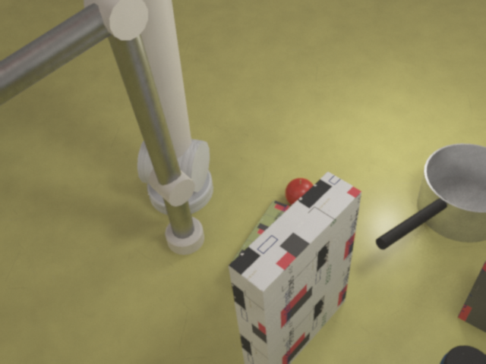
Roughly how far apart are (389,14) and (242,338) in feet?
3.592

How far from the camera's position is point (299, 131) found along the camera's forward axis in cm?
122.9

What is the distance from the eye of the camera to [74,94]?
137.7 cm

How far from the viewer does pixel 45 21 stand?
162.2 cm

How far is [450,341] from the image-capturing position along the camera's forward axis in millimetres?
877

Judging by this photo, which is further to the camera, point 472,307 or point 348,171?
point 348,171

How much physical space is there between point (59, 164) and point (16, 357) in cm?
45.5

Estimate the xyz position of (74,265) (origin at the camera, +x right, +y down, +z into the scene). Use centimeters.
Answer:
(-32.3, 16.1, 102.6)

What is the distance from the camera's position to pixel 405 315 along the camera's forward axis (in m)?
0.913

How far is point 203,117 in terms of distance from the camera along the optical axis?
4.214 feet

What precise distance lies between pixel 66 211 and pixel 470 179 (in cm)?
83.7

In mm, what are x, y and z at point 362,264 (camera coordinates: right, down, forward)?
(220, 152, 985)

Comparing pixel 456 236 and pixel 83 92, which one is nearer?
pixel 456 236

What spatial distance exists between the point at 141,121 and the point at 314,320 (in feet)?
1.349

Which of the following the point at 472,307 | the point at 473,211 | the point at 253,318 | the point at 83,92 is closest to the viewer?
the point at 253,318

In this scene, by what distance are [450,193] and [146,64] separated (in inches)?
26.66

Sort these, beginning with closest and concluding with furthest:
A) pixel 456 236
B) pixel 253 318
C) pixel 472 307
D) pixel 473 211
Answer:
pixel 253 318
pixel 472 307
pixel 473 211
pixel 456 236

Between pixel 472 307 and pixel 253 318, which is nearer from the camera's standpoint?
pixel 253 318

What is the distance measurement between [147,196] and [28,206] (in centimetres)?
25.4

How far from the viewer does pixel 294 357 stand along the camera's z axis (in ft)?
2.848

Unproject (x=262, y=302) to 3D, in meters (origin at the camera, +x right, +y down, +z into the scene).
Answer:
(0.023, 0.145, 0.646)

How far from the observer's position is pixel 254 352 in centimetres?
79.4

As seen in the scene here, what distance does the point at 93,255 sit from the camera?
104.0 cm
